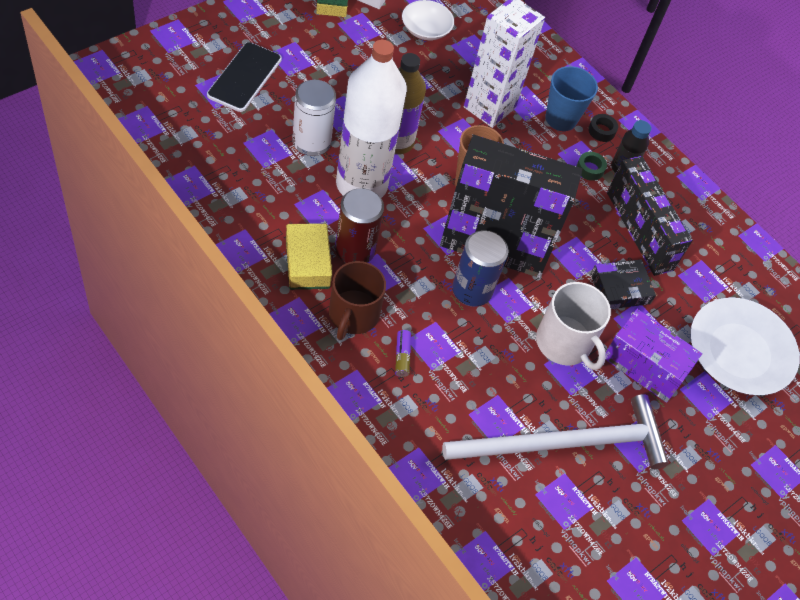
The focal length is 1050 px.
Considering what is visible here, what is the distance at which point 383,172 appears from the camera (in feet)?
5.519

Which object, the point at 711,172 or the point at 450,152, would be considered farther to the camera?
the point at 711,172

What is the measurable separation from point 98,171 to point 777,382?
1.166 m

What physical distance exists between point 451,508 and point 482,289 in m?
0.342

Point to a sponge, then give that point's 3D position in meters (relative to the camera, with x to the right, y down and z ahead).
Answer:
(308, 256), at (-0.141, -0.067, 1.617)

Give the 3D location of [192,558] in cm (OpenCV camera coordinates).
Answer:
(-44.0, 54.9, 222.2)

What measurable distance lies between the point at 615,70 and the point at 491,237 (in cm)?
177.6

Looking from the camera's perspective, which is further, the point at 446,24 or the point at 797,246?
the point at 797,246

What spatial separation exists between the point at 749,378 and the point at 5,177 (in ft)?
6.295

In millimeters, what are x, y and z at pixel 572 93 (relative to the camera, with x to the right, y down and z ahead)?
(309, -370, 1877)

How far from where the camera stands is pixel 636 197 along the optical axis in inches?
67.92

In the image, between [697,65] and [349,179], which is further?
[697,65]

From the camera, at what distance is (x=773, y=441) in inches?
62.79

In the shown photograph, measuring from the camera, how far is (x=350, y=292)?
163.4 centimetres

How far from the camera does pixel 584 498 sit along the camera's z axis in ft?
4.937

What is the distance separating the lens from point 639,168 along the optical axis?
5.689 feet

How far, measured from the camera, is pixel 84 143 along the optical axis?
1.771 m

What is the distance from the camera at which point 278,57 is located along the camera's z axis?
6.146 feet

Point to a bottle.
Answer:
[371, 122]
